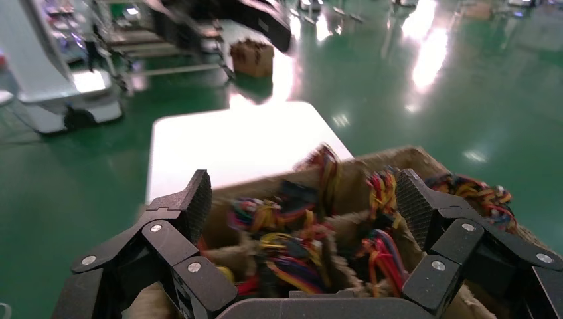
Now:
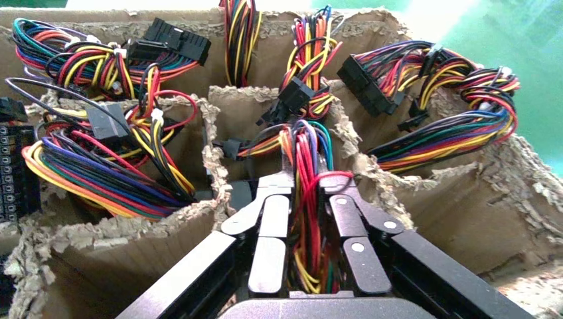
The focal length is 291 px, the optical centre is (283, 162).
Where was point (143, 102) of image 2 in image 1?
[309, 239]
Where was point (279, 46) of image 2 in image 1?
[349, 180]
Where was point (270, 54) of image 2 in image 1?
[344, 185]
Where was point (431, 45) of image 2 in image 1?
[451, 176]
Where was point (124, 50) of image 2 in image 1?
[279, 206]
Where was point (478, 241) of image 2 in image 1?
hidden
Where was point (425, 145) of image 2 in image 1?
hidden
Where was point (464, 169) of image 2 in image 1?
hidden
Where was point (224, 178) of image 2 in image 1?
[354, 276]
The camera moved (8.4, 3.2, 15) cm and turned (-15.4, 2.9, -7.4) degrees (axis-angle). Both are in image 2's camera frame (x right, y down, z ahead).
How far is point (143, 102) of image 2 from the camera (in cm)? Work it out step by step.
In image 1: (309, 239)
Lens distortion: small
With the camera's turn undone = (309, 239) rotated by (15.4, -2.9, 7.4) degrees = (289, 161)
Parallax in x = 289 - 143 = 146 px
Pixels from centre = 289 - 283 = 6 px
Depth = (focal length * move right - pixels from centre * move ahead) / parallax = (291 * 8.4 - 6 * 15) / 146 = (2444.4 - 90) / 146 = 2354.4 / 146 = 16.1 cm
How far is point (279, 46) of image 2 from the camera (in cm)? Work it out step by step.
In image 1: (349, 180)
Lens distortion: small
With the camera's turn undone = (349, 180) rotated by (15.4, -2.9, 7.4) degrees = (337, 109)
Parallax in y = 109 - 46 = 63 px
Pixels from centre = 109 - 162 = -53 px
Depth = (focal length * move down - pixels from centre * move ahead) / parallax = (291 * 3.2 - (-53) * 15) / 63 = (931.2 - (-795)) / 63 = 1726.2 / 63 = 27.4 cm
